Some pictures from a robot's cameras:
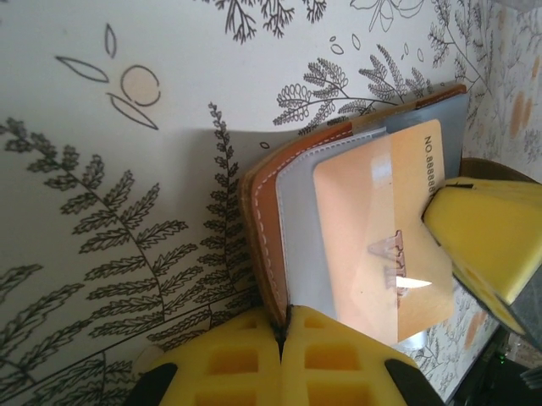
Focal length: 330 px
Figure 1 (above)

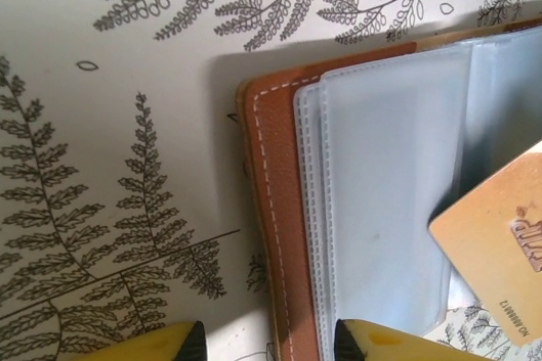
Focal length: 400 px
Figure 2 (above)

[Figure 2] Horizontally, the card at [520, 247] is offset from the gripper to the right.
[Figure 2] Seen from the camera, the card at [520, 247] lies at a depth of 133 millimetres.
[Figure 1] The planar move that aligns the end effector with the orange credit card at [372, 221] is 32 millimetres right and 18 millimetres up.
